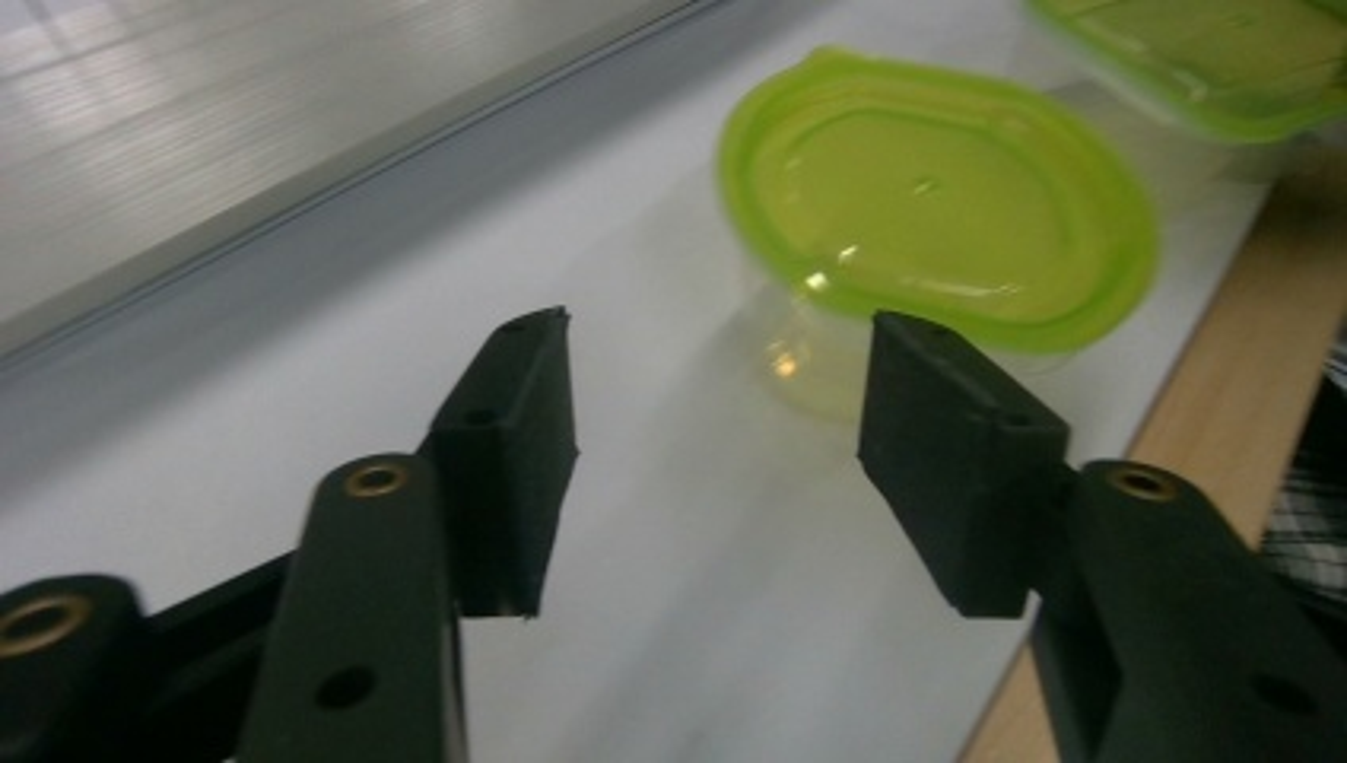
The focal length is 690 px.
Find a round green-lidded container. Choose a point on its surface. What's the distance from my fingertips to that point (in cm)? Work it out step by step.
Where the fingertips would meet: pixel (735, 394), depth ≈ 11.2 cm
Round green-lidded container: pixel (932, 198), depth ≈ 17.2 cm
Ahead = object depth − fingertip depth = 17.2 − 11.2 = 6.0 cm
Right of the fingertips ≈ 5.5 cm
Down from the fingertips ≈ -4.8 cm
Total distance = √(ahead² + right² + down²) = √(6.0² + 5.5² + (-4.8)²) = 9.4 cm
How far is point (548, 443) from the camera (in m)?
0.099
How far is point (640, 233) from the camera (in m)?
0.240
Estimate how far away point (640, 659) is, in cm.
15.7
